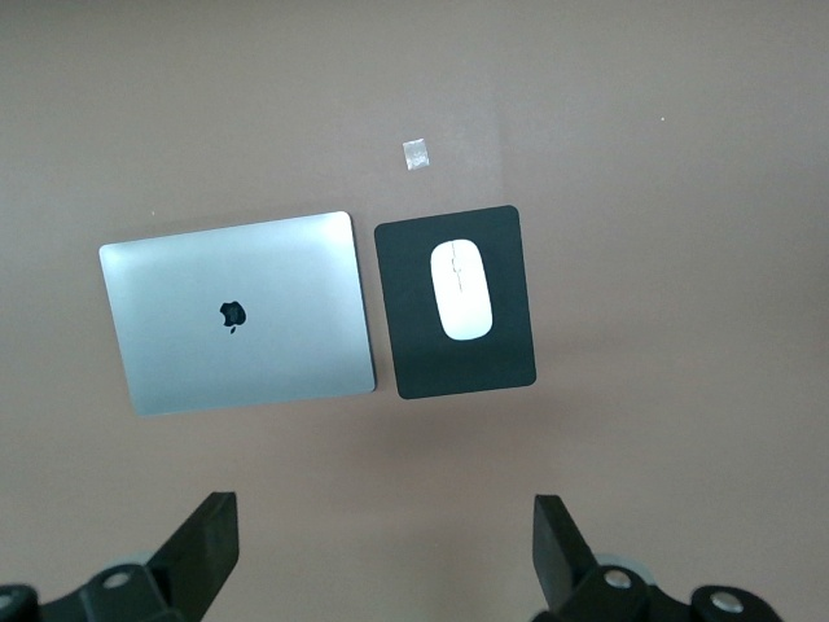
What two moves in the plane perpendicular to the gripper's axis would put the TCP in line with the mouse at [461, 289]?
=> 5.9 cm right; 5.7 cm up
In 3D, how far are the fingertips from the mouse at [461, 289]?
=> about 42.6 cm
